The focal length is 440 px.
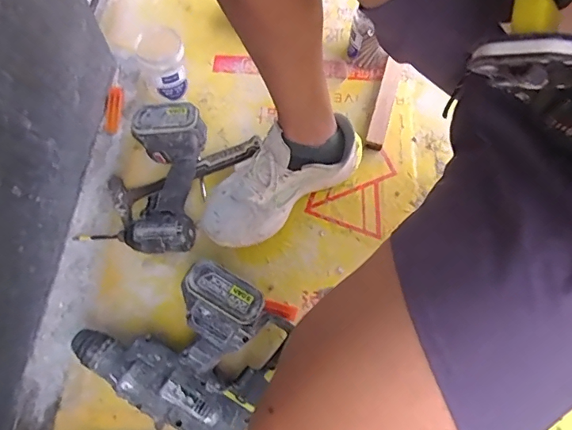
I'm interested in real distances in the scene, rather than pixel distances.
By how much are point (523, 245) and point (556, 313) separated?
51 millimetres

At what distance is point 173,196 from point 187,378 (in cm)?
26.8

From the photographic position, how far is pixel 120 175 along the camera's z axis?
74.3 cm

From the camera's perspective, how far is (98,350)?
0.564 meters

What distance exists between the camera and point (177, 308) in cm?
65.7

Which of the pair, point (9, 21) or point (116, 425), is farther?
point (116, 425)

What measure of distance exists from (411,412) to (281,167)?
0.388m

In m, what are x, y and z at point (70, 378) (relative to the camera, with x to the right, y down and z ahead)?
(-0.302, 0.228, 0.618)

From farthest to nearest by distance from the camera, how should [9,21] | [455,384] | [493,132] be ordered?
[9,21]
[493,132]
[455,384]

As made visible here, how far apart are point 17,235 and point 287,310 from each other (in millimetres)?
381

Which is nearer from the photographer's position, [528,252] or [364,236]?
[528,252]

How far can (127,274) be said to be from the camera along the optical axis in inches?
26.51

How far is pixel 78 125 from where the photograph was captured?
0.706 m

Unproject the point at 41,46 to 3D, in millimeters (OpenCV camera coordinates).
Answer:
(-335, -231, 590)

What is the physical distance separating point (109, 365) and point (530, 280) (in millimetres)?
485

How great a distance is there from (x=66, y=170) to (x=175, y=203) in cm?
17.8

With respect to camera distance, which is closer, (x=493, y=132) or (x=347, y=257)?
(x=493, y=132)

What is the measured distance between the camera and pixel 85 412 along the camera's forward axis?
0.599 m

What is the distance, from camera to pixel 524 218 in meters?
0.343

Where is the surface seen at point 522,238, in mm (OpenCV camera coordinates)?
(178, 17, 338)

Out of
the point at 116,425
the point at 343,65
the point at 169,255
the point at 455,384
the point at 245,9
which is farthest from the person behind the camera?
the point at 343,65

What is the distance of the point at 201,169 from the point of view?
0.727 meters

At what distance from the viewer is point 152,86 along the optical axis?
0.783 metres
